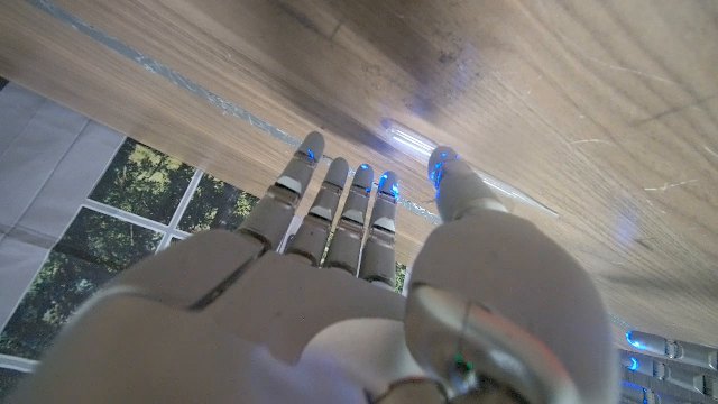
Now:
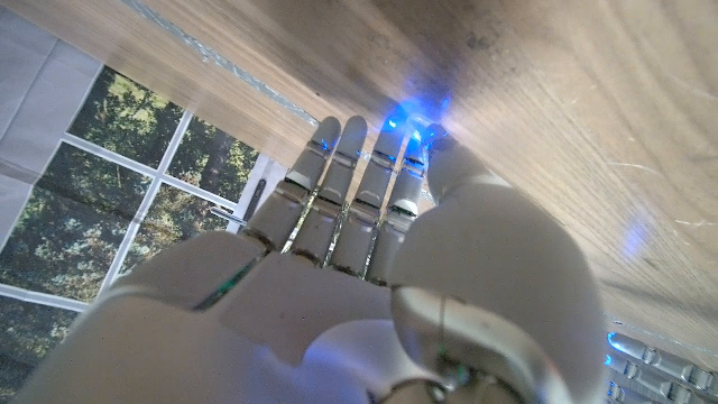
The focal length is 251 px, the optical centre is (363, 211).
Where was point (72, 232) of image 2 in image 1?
[82, 294]
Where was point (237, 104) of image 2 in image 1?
[248, 153]
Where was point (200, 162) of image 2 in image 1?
[209, 215]
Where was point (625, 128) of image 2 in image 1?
[573, 107]
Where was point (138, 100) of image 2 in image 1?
[154, 164]
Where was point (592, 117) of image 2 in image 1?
[546, 102]
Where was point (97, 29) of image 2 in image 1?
[129, 104]
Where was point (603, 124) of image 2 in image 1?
[556, 107]
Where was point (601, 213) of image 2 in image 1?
[582, 196]
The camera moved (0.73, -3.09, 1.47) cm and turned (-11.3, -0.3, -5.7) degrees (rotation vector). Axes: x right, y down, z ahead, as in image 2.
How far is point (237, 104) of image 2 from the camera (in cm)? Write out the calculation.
Same point in image 1: (248, 153)
Lens distortion: small, but non-square pixels can throw off triangulation
Estimated depth: about 26.7 cm
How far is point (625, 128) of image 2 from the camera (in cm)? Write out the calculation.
Same point in image 1: (573, 107)
Lens distortion: small, but non-square pixels can throw off triangulation
Estimated depth: about 10.1 cm
